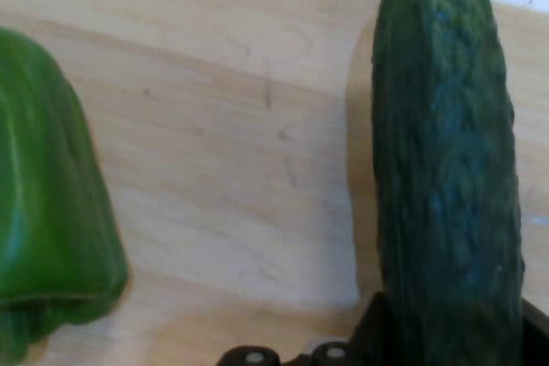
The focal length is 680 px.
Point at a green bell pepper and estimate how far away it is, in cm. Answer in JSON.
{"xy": [27, 199], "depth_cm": 16.5}
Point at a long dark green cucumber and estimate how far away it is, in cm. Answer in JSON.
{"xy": [449, 199], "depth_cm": 15.2}
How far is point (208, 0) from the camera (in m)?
0.24
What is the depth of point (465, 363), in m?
0.15
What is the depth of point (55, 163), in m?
0.17
